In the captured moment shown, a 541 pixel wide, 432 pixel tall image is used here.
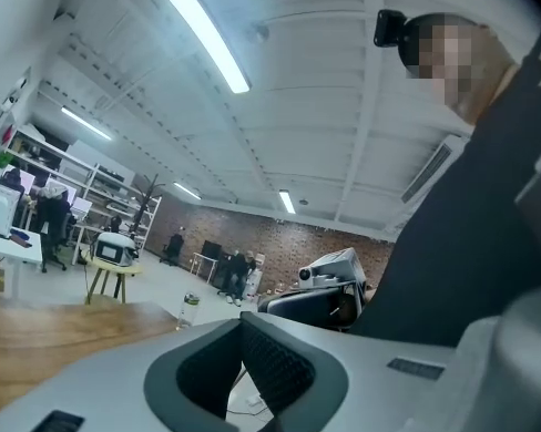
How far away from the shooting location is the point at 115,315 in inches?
16.47

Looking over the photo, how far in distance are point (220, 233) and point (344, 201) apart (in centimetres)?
360.2

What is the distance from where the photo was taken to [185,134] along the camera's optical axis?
8.924 ft

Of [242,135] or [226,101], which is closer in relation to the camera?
[226,101]

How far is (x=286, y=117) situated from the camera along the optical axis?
6.831 ft

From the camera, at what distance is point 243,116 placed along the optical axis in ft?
7.167

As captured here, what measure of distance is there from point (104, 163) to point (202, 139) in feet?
10.353

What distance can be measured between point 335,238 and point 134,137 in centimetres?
559.2

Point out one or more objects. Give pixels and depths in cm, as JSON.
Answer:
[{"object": "ceiling", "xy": [305, 86], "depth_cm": 159.9}]

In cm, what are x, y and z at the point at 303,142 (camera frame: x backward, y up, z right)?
(-246.3, 110.1, 50.5)

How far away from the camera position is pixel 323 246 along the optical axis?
450.8 cm

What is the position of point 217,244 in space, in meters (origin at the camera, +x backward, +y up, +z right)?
(-4.885, -0.861, -1.602)

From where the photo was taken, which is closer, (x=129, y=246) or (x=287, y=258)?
(x=129, y=246)

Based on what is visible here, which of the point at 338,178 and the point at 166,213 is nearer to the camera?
the point at 338,178

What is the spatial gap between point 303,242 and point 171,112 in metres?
4.199

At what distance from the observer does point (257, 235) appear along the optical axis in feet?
15.978

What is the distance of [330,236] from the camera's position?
14.947 feet

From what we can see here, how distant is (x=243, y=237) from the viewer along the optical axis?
16.083ft
